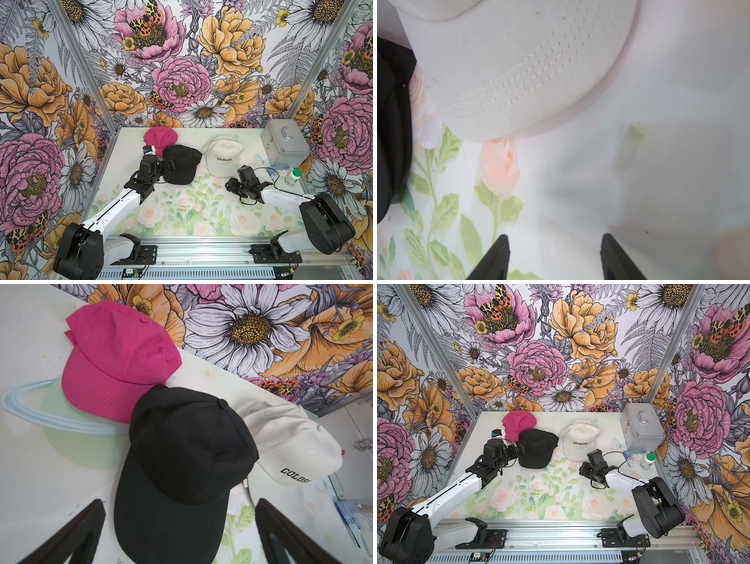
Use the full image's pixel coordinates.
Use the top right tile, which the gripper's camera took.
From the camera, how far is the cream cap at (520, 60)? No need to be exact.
Maybe 107 mm.
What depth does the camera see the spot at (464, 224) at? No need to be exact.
That's 160 mm.
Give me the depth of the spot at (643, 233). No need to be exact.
I'd estimate 97 mm.
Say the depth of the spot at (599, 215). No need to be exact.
The spot at (599, 215) sits about 107 mm away.
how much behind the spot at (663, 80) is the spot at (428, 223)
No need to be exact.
The gap is 92 mm.
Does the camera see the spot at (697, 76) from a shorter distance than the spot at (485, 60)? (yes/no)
yes
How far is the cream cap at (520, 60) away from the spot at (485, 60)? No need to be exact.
27 mm
